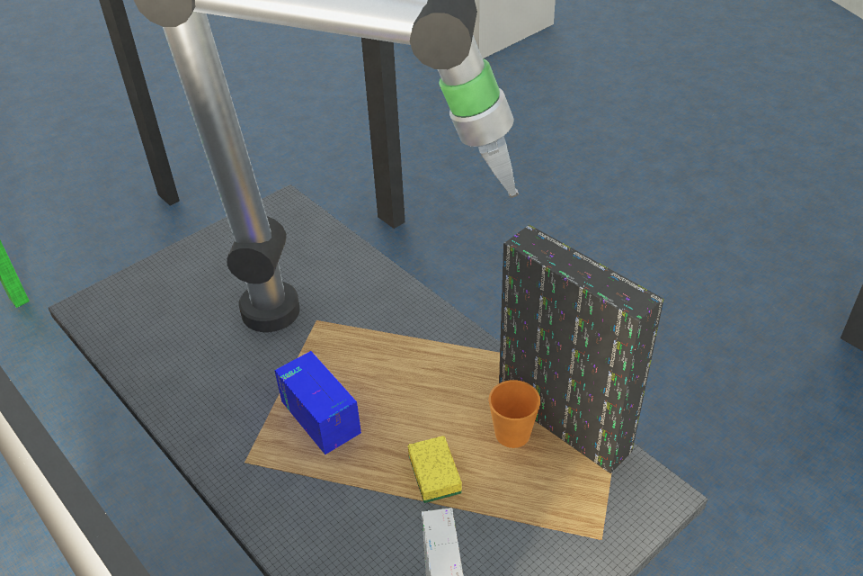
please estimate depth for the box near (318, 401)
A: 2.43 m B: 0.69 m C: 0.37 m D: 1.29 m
D

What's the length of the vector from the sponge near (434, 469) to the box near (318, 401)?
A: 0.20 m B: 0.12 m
A

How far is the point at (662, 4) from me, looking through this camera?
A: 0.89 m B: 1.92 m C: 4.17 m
C

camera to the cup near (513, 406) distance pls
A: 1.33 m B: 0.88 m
A

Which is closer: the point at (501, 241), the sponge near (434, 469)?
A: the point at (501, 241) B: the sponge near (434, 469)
B

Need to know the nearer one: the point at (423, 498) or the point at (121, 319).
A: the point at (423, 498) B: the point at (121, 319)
A

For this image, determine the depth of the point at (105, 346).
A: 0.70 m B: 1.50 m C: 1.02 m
B

